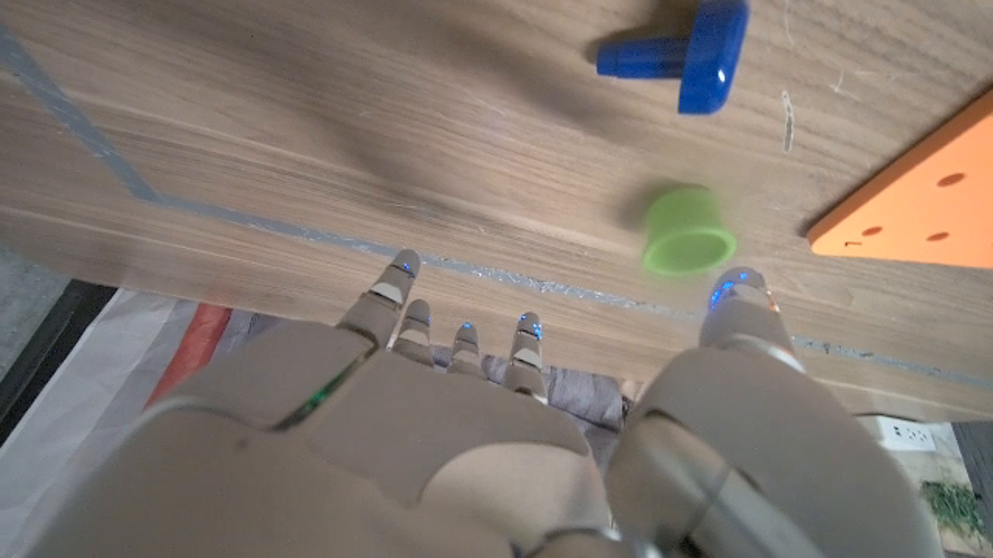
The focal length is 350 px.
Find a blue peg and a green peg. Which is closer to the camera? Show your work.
Blue peg: pixel (683, 45), depth: about 12.7 cm
Green peg: pixel (688, 230), depth: about 18.8 cm
Comparison: 12.7 < 18.8
Closer to the camera: blue peg
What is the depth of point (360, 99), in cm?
17.5
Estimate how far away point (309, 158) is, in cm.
21.4
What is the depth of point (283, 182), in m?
0.234
